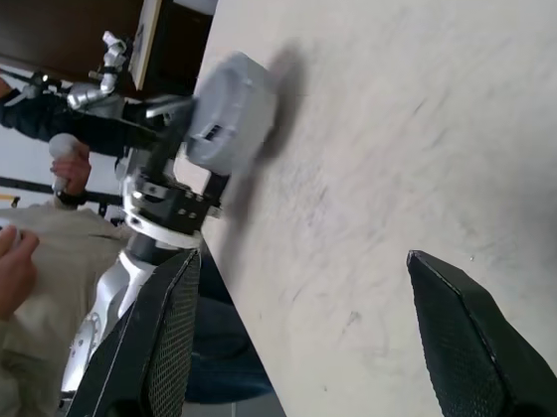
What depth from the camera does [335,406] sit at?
201 mm

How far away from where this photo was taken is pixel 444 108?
17.2cm

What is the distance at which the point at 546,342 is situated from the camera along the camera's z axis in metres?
0.123

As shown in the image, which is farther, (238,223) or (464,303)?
(238,223)

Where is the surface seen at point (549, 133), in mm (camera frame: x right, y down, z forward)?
(89, -25, 132)

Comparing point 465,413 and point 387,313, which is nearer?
point 465,413

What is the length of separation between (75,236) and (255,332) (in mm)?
697

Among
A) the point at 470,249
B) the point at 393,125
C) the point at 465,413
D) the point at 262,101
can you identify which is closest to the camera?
the point at 465,413

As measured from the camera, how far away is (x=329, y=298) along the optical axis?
0.221 meters

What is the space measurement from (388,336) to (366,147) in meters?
0.098

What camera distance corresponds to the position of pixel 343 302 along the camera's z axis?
21.0cm

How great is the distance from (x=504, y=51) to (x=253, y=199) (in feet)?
0.722

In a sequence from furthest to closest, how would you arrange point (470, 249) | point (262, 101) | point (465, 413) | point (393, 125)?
1. point (262, 101)
2. point (393, 125)
3. point (470, 249)
4. point (465, 413)

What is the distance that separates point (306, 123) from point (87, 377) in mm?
237

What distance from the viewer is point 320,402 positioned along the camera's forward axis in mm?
212

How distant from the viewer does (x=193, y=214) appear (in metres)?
0.313

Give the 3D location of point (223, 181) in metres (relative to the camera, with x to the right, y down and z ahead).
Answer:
(-0.046, -0.023, 0.331)

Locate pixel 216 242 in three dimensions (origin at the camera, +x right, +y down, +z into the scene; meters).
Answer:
(-0.064, 0.035, 0.403)

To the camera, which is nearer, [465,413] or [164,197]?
[465,413]

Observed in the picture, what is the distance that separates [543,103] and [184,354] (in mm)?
139

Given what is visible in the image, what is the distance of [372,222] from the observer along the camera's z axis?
0.661 feet

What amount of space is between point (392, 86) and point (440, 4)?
4.2 centimetres

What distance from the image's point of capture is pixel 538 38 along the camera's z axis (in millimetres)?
140
